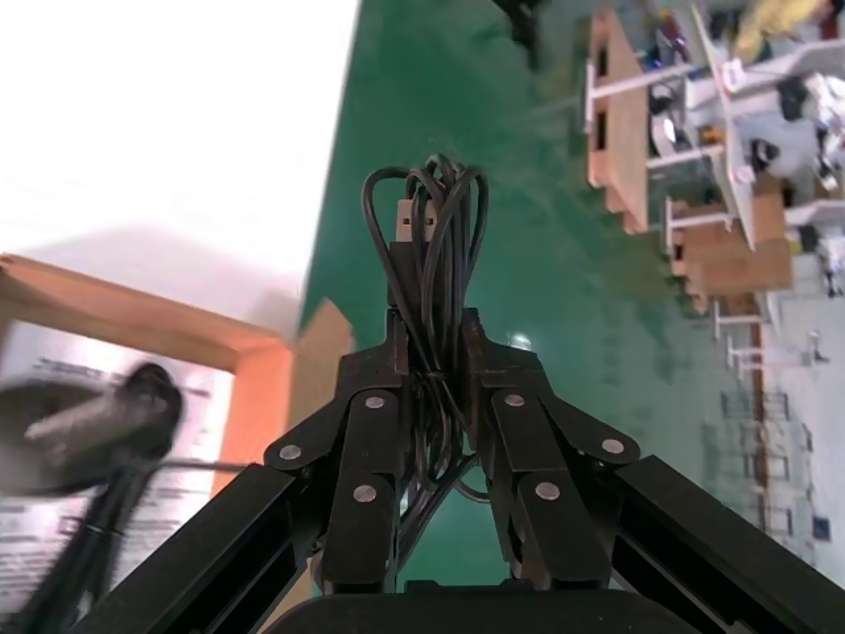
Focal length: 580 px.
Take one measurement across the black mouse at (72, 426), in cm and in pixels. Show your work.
Physical span ≈ 6.2 cm
Opposite edges: (66, 382), (81, 489)
Span in pixels = sqrt((81 - 66)^2 + (489 - 382)^2) = 108 px
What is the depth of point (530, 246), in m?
2.64
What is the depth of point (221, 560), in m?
0.08
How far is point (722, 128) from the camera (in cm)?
411.9
